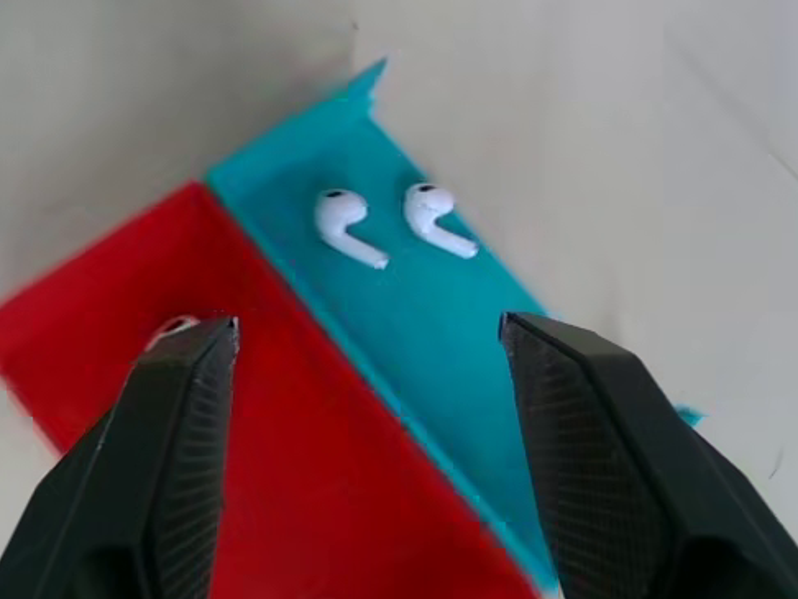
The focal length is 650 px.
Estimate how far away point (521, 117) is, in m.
0.30
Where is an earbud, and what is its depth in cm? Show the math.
Pixel: (339, 207)
Opposite edges: (331, 190), (360, 262)
Size in the image = √((360 - 331)² + (262 - 190)²) = 78 px
Real size ≈ 2.9 cm
Distance = focal length × real size / size in the image = 650 × 2.9 / 78 = 24.2 cm
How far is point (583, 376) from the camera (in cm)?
7.4
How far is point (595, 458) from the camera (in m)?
0.07
